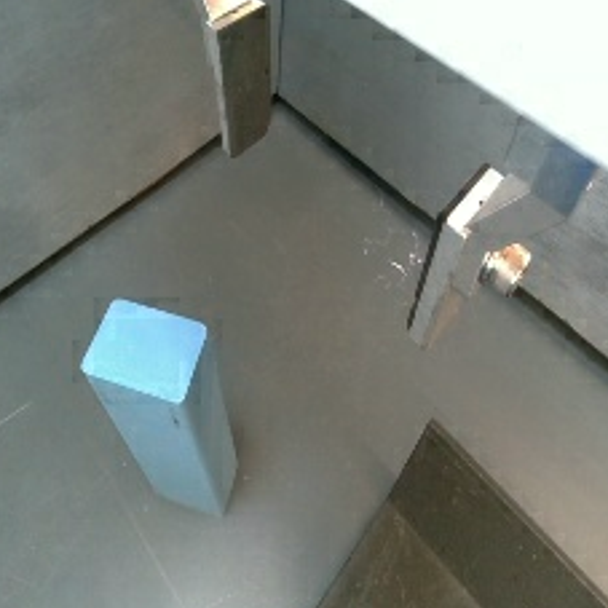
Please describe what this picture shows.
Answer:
The picture shows a tall blue block standing on a grey surface bordered by grey walls, with two finger-like parts extending into view from the upper part of the frame.
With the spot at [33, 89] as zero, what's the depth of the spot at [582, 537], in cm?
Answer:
-6.3 cm
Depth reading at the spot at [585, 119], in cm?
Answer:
6.4 cm
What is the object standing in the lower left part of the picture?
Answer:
It is a tall blue block.
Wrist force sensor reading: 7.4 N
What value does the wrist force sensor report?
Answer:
7.4 N
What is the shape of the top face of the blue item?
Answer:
Four-sided with rounded corners
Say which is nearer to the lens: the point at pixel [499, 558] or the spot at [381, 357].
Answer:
The point at pixel [499, 558]
